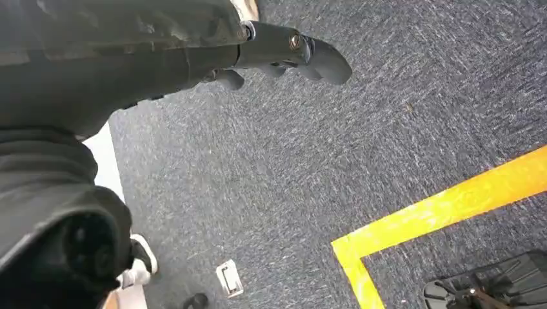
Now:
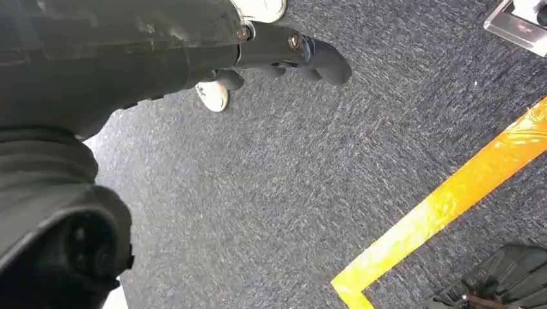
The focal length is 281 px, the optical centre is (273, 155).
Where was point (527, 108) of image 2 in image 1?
out of view
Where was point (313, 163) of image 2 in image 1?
[341, 121]
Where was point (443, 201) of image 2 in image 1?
[477, 191]
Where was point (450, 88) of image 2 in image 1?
[530, 68]
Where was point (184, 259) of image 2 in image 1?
[187, 189]
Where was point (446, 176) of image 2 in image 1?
[489, 166]
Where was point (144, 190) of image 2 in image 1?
[154, 114]
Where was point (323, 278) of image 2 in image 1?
[324, 237]
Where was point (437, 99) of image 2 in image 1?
[508, 78]
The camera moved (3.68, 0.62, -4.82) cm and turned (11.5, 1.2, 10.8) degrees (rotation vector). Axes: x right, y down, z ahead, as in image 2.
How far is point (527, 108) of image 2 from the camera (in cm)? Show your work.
Match in image 1: out of view, so can't triangulate
Depth by eye: about 43.6 cm
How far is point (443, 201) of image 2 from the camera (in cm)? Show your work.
Match in image 1: (477, 191)
Lens distortion: small
With the camera's turn undone = (477, 191) rotated by (-11.5, -1.2, -10.8) degrees = (483, 209)
Shift in x = 483 - 443 = 40 px
Pixels from centre = 483 - 273 = 210 px
Depth = (focal length * move right - pixels from centre * move ahead) / shift = (281 * 3.68 - 210 * (-4.82)) / 40 = (1034.08 - (-1012.2)) / 40 = 2046.28 / 40 = 51.2 cm
